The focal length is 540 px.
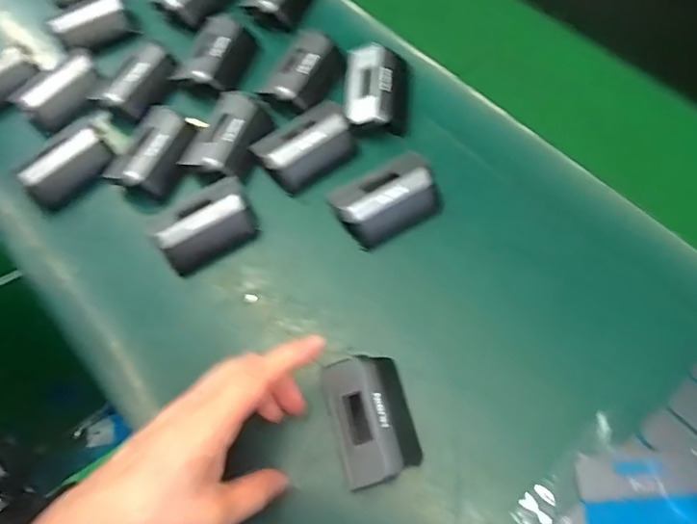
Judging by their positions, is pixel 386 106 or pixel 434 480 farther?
pixel 386 106

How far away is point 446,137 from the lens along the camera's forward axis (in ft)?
1.380

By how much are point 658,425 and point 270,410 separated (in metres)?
0.235

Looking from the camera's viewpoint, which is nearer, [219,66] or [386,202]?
[386,202]

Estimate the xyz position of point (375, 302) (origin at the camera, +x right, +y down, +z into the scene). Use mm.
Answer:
(19, 29, 377)

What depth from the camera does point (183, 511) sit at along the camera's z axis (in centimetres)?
26.7

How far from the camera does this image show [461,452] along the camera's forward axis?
0.331 metres

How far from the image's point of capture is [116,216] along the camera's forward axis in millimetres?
418

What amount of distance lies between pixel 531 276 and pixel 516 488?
13.5cm

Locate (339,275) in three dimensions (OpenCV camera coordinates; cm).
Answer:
(-0.7, 0.9, 38.5)

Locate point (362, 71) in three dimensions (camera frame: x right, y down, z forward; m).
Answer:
(0.011, -0.151, 0.428)

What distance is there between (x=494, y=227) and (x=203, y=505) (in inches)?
10.14

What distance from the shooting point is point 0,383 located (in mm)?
736

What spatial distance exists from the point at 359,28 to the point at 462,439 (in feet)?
1.101

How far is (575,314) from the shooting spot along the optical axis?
1.149 ft

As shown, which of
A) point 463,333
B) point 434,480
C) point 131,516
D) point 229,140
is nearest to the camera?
point 131,516

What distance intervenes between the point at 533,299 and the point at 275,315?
176 mm

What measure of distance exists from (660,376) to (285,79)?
13.35 inches

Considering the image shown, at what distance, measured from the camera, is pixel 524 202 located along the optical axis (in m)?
0.389

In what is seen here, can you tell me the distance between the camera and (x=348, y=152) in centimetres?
42.1

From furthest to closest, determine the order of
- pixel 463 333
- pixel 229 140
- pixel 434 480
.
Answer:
pixel 229 140, pixel 463 333, pixel 434 480

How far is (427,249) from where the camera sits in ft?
1.276

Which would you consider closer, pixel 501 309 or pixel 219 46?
pixel 501 309
